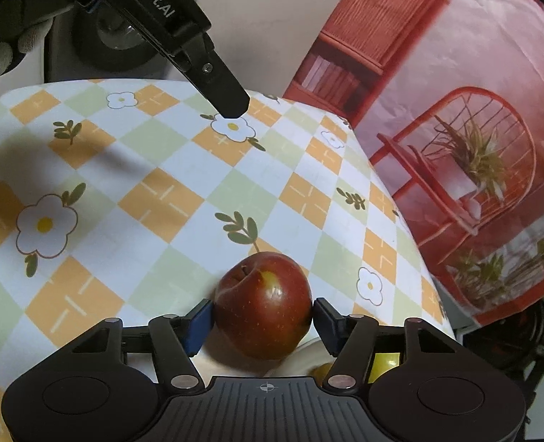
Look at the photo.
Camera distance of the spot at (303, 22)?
approximately 77.2cm
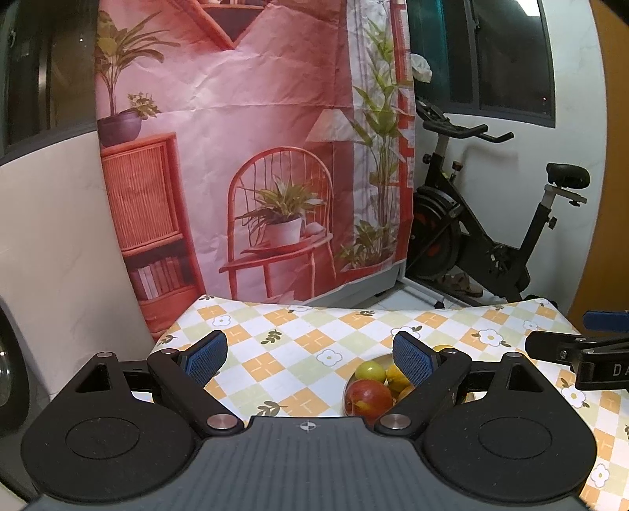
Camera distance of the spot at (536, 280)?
approximately 123.3cm
